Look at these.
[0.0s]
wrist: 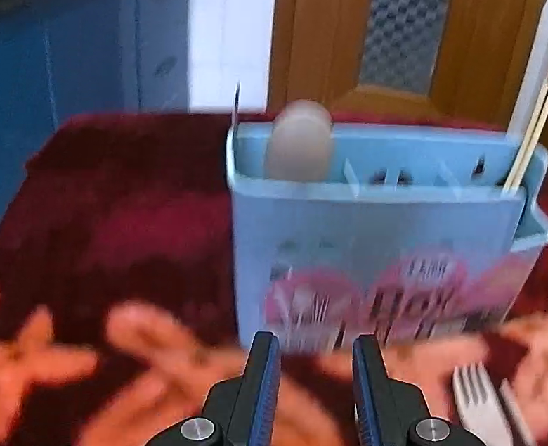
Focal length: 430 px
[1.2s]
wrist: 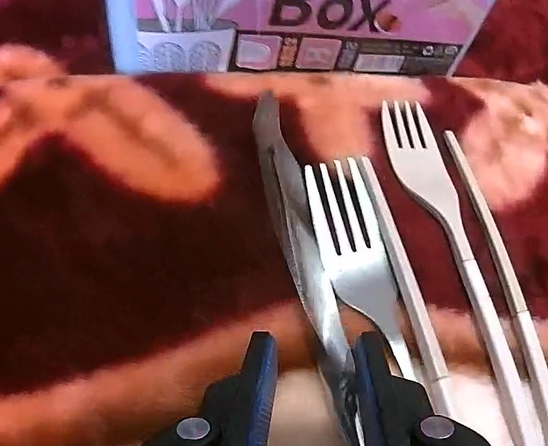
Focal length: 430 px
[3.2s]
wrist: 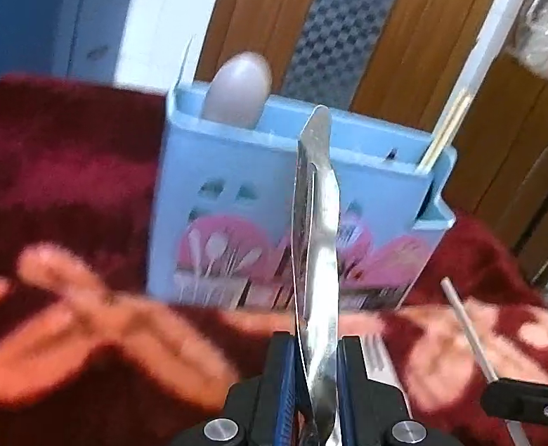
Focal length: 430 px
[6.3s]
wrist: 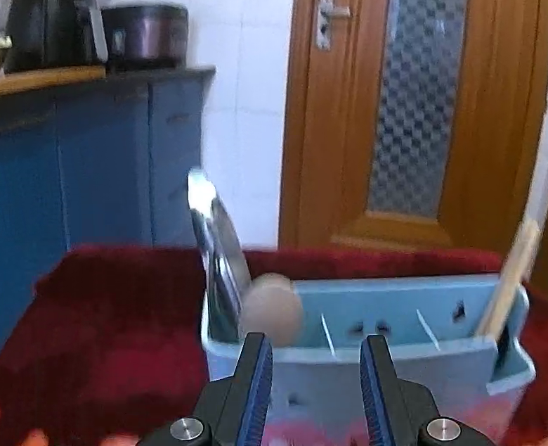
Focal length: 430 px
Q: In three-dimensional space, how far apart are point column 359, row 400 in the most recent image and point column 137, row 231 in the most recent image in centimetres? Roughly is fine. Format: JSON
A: {"answer_cm": 102}
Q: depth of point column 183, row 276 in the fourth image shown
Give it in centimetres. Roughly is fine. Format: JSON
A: {"answer_cm": 47}
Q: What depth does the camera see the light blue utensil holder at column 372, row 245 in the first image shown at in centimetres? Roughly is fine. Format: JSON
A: {"answer_cm": 20}
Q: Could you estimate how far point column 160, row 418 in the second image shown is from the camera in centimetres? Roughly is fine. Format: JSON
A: {"answer_cm": 11}
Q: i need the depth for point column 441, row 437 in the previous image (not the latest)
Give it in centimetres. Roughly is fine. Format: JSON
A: {"answer_cm": 7}
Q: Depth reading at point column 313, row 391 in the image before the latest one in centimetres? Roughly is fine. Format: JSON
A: {"answer_cm": 10}
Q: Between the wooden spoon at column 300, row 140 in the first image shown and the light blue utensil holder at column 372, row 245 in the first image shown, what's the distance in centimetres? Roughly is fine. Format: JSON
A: {"answer_cm": 7}
